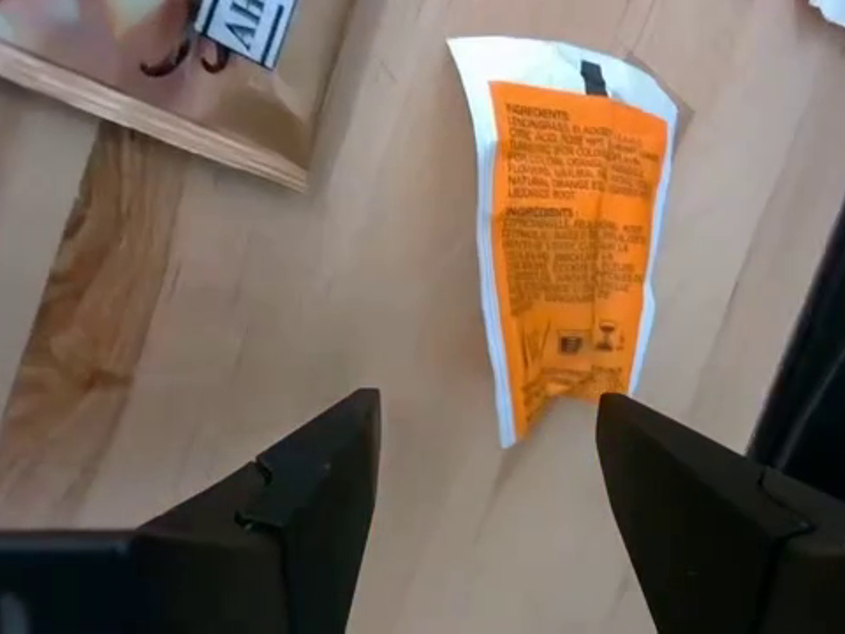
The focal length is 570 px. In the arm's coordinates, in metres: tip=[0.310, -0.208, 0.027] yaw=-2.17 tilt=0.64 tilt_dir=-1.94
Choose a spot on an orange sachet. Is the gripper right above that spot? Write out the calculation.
Orange sachet: at (573, 236)
Where the gripper would land: (437, 391)
Gap right in the image ≈ 0.027 m
Gap up in the image ≈ 0.034 m
Image right, in the arm's axes = (cos(yaw), sin(yaw)) = (cos(-2.17), sin(-2.17)) = (-0.564, -0.826)
Image up, in the arm's axes = (-sin(yaw), cos(yaw)) = (0.826, -0.564)
Move = gap right × image right + gap up × image up = 0.027 × (-0.564, -0.826) + 0.034 × (0.826, -0.564) = (0.013, -0.041) m
Target = tip + move = (0.310, -0.208) + (0.013, -0.041) = (0.323, -0.249) m
Distance to move = √(0.013² + (-0.041)²) = 0.043 m
Lined up (within 0.02 m)? 0.043 ≥ 0.02, so no
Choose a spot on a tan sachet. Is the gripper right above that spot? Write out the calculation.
Tan sachet: at (148, 80)
Where the gripper would land: (437, 391)
Gap right in the image ≈ -0.053 m
Gap up in the image ≈ 0.060 m
Image right, in the arm's axes = (cos(yaw), sin(yaw)) = (cos(-2.17), sin(-2.17)) = (-0.564, -0.826)
Image up, in the arm's axes = (-sin(yaw), cos(yaw)) = (0.826, -0.564)
Move = gap right × image right + gap up × image up = -0.053 × (-0.564, -0.826) + 0.060 × (0.826, -0.564) = (0.079, 0.010) m
Target = tip + move = (0.310, -0.208) + (0.079, 0.010) = (0.389, -0.198) m
Distance to move = √(0.079² + 0.010²) = 0.080 m
Lined up (within 0.02 m)? 0.080 ≥ 0.02, so no
